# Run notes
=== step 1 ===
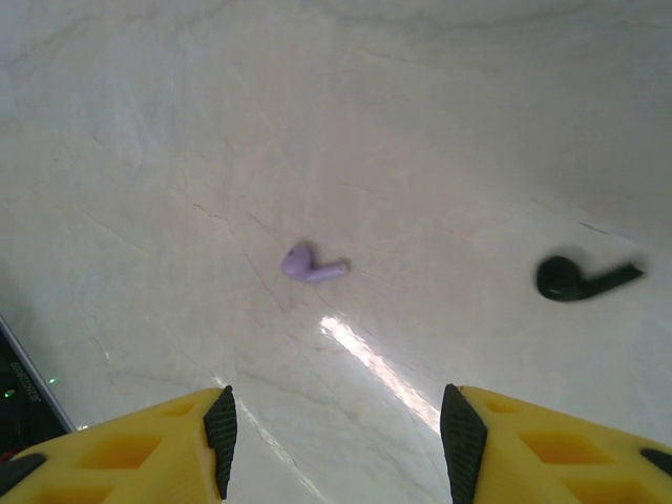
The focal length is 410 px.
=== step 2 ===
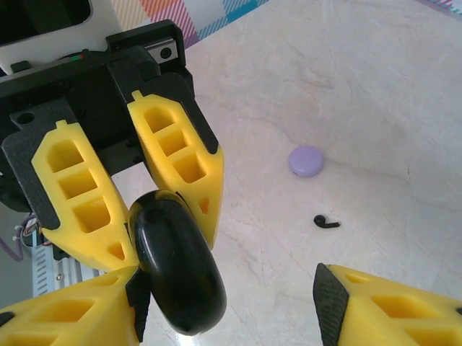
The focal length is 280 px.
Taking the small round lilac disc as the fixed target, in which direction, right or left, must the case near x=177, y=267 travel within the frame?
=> right
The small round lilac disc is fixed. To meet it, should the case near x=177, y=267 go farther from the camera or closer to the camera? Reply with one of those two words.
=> farther
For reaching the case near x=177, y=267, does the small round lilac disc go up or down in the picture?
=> down
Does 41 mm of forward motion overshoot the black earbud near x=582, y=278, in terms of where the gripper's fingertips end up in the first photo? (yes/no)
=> no
